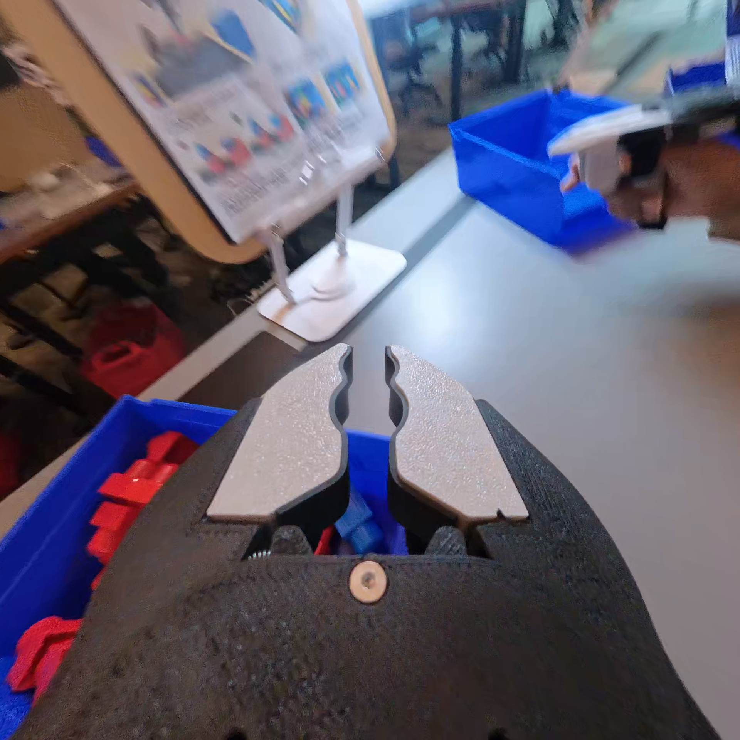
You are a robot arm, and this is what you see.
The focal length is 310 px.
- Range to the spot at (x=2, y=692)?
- 20.2 centimeters
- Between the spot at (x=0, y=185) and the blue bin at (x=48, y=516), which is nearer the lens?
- the blue bin at (x=48, y=516)
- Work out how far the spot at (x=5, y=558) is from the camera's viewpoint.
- 23.1 centimeters
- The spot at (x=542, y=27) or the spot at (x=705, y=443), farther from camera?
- the spot at (x=542, y=27)
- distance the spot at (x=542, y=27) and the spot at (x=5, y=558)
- 596.5 centimeters
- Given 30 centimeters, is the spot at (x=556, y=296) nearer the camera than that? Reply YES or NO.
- NO
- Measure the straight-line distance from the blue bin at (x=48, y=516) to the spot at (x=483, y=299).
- 50.5 centimeters
